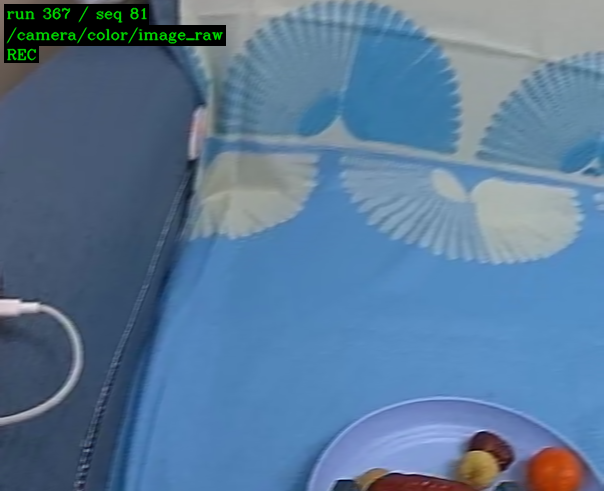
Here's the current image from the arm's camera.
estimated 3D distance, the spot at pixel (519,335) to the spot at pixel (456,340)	6.0 centimeters
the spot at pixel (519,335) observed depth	54.5 centimeters
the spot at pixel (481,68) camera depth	69.2 centimeters
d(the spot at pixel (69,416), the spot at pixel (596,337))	44.7 centimeters
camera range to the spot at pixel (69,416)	35.6 centimeters
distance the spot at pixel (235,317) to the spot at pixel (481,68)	38.9 centimeters
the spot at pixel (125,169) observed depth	51.9 centimeters
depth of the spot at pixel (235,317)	55.3 centimeters
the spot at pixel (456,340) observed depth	53.9 centimeters
